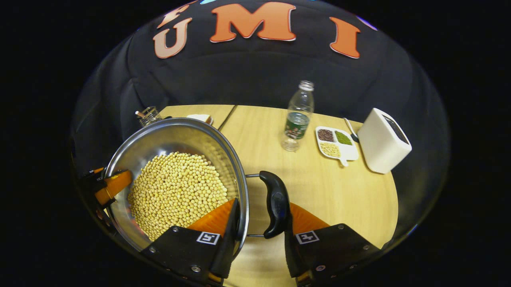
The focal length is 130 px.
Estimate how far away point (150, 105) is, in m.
0.546
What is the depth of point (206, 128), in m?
0.160
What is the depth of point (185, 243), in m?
0.053
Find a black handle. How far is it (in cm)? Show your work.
Position in the image: (277, 198)
Opposite edges: (266, 204), (289, 203)
Size in pixels = √((289 - 266)² + (204 - 203)²) = 23 px
Actual size ≈ 2.1 cm
Depth = focal length × actual size / size in pixels = 130 × 2.1 / 23 = 11.9 cm
